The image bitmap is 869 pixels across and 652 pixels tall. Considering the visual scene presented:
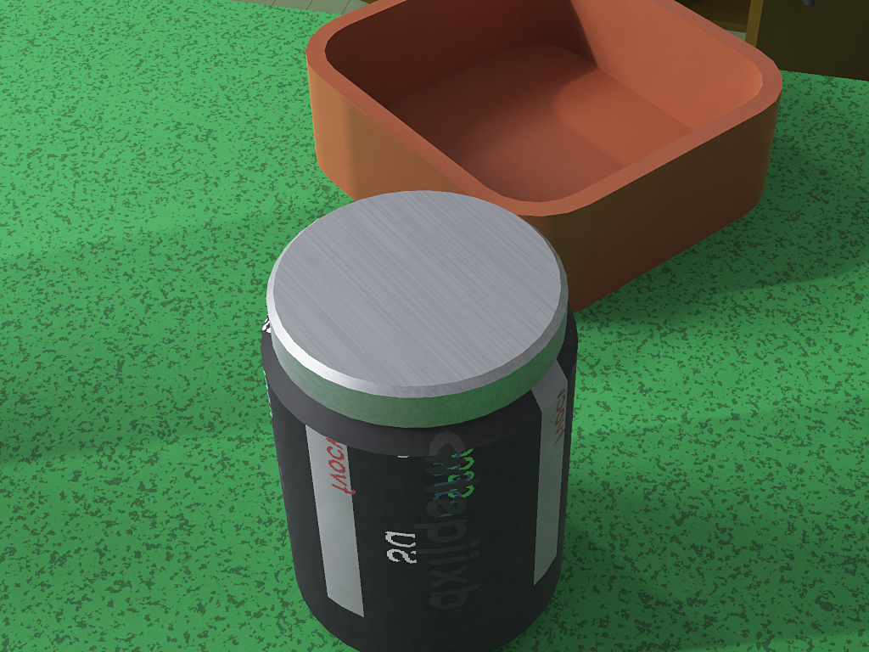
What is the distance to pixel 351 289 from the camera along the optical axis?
14.41 inches

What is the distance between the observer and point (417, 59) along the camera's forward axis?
62.3 cm

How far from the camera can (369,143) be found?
21.66 inches

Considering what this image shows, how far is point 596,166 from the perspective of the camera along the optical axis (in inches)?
23.36

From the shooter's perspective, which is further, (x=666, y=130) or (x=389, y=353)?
(x=666, y=130)

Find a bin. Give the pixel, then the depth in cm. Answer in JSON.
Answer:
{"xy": [552, 120], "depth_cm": 61.8}

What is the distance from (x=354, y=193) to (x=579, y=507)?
0.599ft

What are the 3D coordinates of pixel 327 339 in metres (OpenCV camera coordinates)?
(-0.027, 0.003, 0.353)

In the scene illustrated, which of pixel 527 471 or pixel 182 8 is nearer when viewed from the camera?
pixel 527 471

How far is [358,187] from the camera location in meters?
0.576

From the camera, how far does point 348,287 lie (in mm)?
366

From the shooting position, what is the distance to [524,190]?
583 millimetres

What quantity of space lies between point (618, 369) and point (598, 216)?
5.7 centimetres

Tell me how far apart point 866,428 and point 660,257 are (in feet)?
0.352

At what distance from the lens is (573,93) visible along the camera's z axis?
24.87 inches

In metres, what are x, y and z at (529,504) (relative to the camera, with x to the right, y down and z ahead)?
(0.026, 0.049, 0.383)

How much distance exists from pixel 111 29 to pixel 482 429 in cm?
41.0

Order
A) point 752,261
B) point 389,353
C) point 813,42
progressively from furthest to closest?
point 813,42, point 752,261, point 389,353
